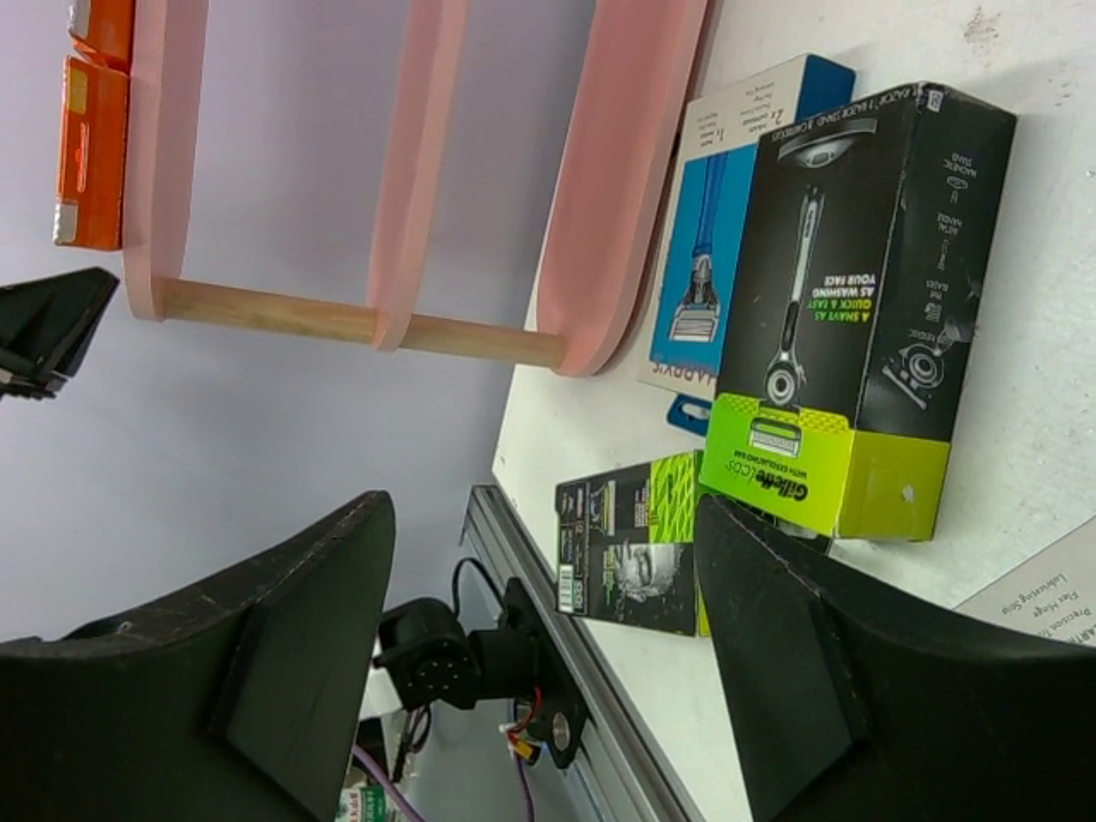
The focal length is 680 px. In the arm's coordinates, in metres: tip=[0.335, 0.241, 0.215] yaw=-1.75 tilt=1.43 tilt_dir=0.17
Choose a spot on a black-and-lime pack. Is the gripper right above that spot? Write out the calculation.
Black-and-lime pack: pixel (877, 192)
Spot straight below the gripper: (1043, 536)
Gap right in the picture ≈ -0.020 m
Gap up in the picture ≈ 0.139 m
Picture right, in the arm's axes = (cos(yaw), sin(yaw)) = (cos(-1.75), sin(-1.75)) = (-0.178, -0.984)
Picture up, in the arm's axes = (-sin(yaw), cos(yaw)) = (0.984, -0.178)
Move = gap right × picture right + gap up × picture up = -0.020 × (-0.178, -0.984) + 0.139 × (0.984, -0.178) = (0.140, -0.005) m
Target = tip + move = (0.335, 0.241) + (0.140, -0.005) = (0.475, 0.236) m
Distance to move = √(0.140² + (-0.005)²) = 0.140 m
Lined up (within 0.02 m)? 0.140 ≥ 0.02, so no
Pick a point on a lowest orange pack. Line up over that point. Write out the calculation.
Lowest orange pack: pixel (96, 89)
Spot straight below the gripper: (1043, 536)
Gap right in the picture ≈ -0.223 m
Gap up in the picture ≈ 0.249 m
Picture right, in the arm's axes = (cos(yaw), sin(yaw)) = (cos(-1.75), sin(-1.75)) = (-0.178, -0.984)
Picture up, in the arm's axes = (-sin(yaw), cos(yaw)) = (0.984, -0.178)
Move = gap right × picture right + gap up × picture up = -0.223 × (-0.178, -0.984) + 0.249 × (0.984, -0.178) = (0.285, 0.175) m
Target = tip + move = (0.335, 0.241) + (0.285, 0.175) = (0.620, 0.416) m
Distance to move = √(0.285² + 0.175²) = 0.334 m
Lined up already (within 0.02 m)? 0.334 ≥ 0.02, so no
